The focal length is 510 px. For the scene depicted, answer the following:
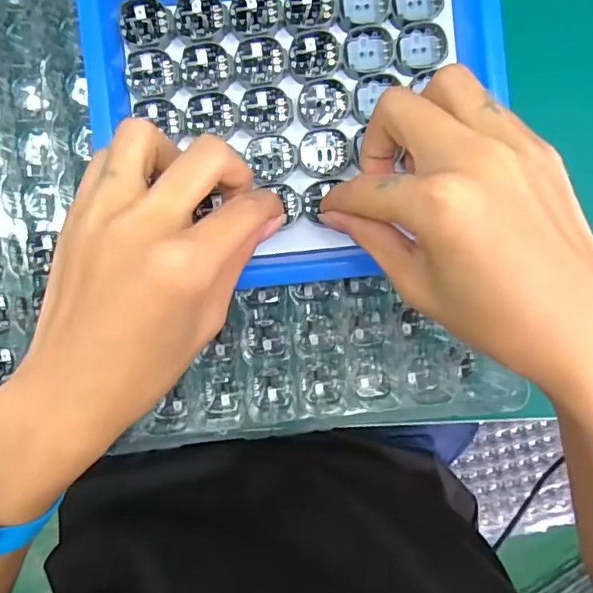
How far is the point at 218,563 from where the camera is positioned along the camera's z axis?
26.7 centimetres

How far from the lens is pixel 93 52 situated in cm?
25.5

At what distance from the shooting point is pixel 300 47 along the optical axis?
0.274 m

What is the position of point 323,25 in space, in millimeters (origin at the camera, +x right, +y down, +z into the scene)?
(14, -148, 274)

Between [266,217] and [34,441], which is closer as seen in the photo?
[34,441]

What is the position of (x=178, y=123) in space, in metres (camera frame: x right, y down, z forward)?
(-0.064, -0.094, 0.271)

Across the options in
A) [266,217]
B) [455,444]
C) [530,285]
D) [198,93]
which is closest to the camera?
[530,285]

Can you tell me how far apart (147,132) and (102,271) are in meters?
0.060

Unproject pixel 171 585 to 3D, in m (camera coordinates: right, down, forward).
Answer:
(-0.062, 0.142, 0.254)

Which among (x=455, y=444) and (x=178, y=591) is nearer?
(x=178, y=591)

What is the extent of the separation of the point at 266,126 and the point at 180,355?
0.137 m

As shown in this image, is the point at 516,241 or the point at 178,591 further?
the point at 178,591

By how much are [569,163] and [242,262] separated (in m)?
0.301

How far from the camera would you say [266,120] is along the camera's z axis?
0.906 ft

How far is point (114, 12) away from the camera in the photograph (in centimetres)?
25.9

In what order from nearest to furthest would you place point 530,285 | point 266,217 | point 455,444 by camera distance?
point 530,285
point 266,217
point 455,444

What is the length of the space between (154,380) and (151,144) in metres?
0.098

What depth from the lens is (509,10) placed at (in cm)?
40.8

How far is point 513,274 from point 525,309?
1.4 centimetres

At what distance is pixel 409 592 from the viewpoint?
24.2cm

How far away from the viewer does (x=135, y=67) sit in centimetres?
26.6

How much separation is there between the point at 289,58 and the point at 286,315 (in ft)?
0.510

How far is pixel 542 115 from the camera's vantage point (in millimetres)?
412
